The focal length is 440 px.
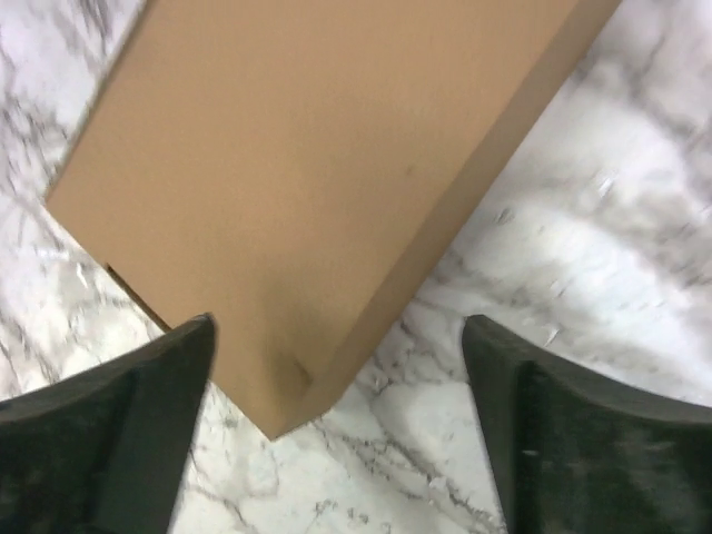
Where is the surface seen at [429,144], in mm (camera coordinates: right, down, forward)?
(27, -46, 162)

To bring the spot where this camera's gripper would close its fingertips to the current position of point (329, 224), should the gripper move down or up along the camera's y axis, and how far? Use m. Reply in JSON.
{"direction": "up", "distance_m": 0.036}

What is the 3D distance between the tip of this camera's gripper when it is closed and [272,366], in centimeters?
4.5

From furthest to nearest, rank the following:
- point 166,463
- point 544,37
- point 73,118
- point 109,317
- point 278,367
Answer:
point 73,118 → point 109,317 → point 278,367 → point 544,37 → point 166,463

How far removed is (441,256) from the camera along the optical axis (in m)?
0.22

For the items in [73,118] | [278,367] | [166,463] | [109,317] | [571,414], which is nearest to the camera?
[571,414]

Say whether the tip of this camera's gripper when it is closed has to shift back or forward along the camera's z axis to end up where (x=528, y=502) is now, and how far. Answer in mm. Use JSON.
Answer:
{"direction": "back", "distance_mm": 51}

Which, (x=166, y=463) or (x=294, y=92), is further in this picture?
(x=294, y=92)

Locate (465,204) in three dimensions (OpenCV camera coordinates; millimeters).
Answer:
(47, -28, 191)

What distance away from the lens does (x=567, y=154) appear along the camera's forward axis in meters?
0.20

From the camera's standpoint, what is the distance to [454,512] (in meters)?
0.21

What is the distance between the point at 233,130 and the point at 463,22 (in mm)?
105

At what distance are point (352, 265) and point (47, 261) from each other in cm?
27.7

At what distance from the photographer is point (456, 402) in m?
0.21

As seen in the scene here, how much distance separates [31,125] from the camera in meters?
0.34

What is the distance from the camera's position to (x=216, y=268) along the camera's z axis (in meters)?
0.19

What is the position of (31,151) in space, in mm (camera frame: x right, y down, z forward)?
(-256, -92, 339)

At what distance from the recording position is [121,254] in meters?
0.21

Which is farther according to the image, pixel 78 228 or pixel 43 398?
pixel 78 228

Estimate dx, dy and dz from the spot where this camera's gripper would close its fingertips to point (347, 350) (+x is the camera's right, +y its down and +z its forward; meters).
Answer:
(0.002, 0.016, 0.032)

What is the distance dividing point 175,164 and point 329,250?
92mm

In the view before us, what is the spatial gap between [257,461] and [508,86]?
0.23 m

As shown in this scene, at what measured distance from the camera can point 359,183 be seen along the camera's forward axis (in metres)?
0.17

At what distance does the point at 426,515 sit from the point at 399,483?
19 mm

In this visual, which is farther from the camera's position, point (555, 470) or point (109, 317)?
point (109, 317)

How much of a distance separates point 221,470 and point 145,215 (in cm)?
15.3

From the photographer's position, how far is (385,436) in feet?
0.73
